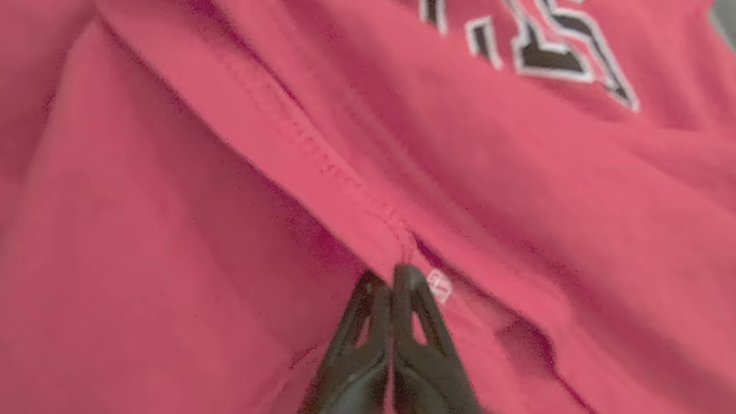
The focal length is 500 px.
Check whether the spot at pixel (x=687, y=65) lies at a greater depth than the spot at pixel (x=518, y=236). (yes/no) yes
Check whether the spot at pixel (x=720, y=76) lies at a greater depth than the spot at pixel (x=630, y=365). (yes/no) yes
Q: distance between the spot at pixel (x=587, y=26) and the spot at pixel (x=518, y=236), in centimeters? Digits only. 9.5
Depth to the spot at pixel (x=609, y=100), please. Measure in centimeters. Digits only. 15.5
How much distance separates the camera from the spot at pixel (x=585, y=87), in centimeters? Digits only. 15.2
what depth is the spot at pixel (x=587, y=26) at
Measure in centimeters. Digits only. 17.0
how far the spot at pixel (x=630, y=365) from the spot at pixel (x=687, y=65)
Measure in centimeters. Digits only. 12.3
